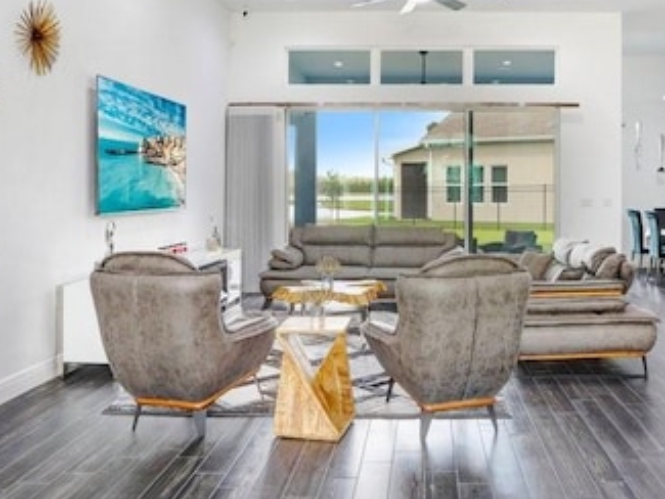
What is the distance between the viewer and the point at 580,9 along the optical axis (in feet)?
25.4

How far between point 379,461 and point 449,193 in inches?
219

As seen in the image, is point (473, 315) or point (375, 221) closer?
point (473, 315)

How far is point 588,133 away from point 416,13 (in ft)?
9.12

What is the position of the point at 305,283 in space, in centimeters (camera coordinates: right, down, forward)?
(-24, 33, 687)

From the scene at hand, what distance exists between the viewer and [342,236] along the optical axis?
777cm

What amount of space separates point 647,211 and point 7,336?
8.79 metres

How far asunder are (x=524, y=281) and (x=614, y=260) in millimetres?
1721

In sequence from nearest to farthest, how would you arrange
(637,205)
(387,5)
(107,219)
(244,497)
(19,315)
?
(244,497) → (19,315) → (107,219) → (387,5) → (637,205)

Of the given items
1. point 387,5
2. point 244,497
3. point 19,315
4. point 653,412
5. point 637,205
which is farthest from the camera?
point 637,205

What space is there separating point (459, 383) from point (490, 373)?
176mm

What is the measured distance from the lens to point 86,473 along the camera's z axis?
3.34 m

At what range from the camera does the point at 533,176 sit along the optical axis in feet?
27.1

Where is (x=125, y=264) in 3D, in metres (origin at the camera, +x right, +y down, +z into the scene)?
(-1.03, 0.06, 3.56)

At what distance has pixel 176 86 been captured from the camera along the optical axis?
272 inches

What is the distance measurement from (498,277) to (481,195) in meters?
5.19

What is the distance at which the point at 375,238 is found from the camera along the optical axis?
7749 mm

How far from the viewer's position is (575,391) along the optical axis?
423 centimetres

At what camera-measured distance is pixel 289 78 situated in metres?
8.56

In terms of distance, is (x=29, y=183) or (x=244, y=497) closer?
(x=244, y=497)

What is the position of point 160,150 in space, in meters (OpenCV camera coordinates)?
(-1.58, -0.95, 6.36)

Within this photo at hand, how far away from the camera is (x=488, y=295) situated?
3.29 m
